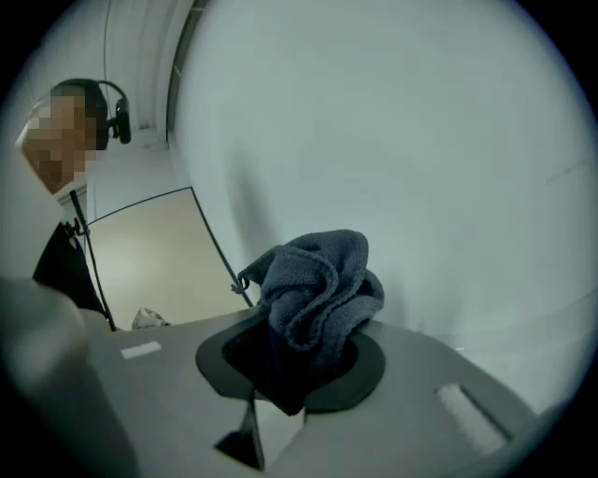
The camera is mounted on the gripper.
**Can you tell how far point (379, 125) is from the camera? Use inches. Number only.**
5.3

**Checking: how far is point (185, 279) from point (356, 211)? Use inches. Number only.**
36.5

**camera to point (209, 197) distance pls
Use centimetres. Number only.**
67.5

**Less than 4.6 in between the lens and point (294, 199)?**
No

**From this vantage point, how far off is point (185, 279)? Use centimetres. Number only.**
67.9

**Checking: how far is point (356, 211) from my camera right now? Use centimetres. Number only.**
20.3

